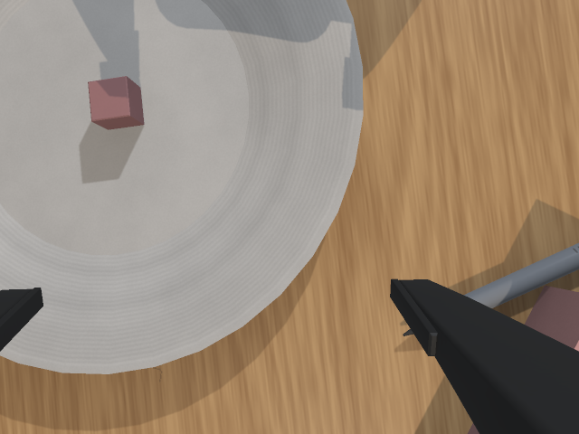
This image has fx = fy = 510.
Say the depth of the pen located at (556, 266). Use a full sentence.

Along the camera's viewing axis, the pen located at (556, 266) is 0.215 metres out.

I need to know if the plate located at (123, 201) is closer than 0.33 metres to the camera. Yes or no?

Yes

Camera distance of the cube located at (116, 103)? Use a full sentence.

From where the picture was taken, the cube located at (116, 103) is about 0.220 metres away.

please estimate depth for point (431, 165)
Use a full sentence.

The range from the camera to point (431, 165) is 0.230 metres.

Can you tell how far point (532, 89) is from the camera? Use a full sentence.

The camera sees point (532, 89) at a depth of 0.229 metres.

Distance of point (460, 49) from the lens? Use a full sentence.

From the lens, point (460, 49) is about 0.232 metres away.

Estimate depth: point (289, 191). Use a full sentence.

The distance from the camera to point (289, 191) is 0.221 metres.

So how far away from us is point (227, 159) in this picture? Use a full sentence.

Point (227, 159) appears at a camera distance of 0.233 metres.

